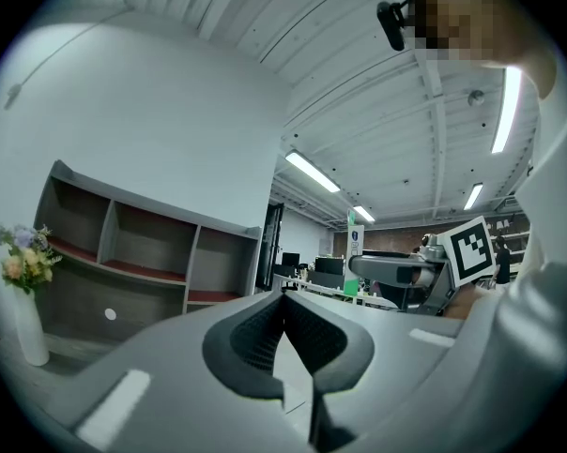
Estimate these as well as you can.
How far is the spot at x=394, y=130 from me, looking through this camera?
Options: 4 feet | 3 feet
4 feet
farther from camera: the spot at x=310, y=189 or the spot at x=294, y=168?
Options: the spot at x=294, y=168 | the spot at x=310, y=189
the spot at x=310, y=189
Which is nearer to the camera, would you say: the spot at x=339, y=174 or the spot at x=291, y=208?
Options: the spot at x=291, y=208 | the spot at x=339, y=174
the spot at x=339, y=174
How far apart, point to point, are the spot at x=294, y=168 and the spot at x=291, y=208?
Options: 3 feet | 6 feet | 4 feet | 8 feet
6 feet
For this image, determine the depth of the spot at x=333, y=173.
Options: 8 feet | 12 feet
8 feet
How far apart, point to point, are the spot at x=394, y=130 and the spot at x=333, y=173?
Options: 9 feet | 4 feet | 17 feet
4 feet
